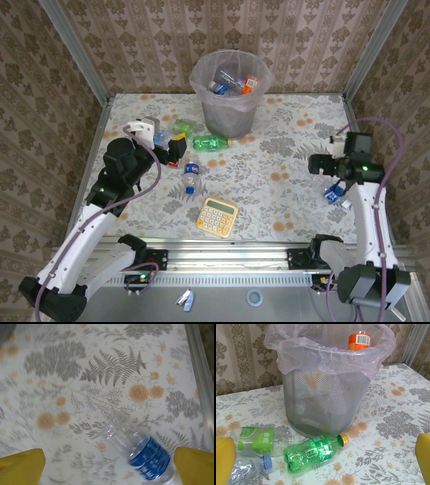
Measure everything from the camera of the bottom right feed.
- wrist-cam fingertip alignment to the green bottle seen at x=312, y=451 (inches; positive means right and down): -0.8, 9.8
- the bin seen at x=328, y=387 lateral position vs fingertips (inches; positive means right): 0.5
- the green bottle seen at x=312, y=451 ahead of fingertips along the gripper's pointing direction (inches): 8.6
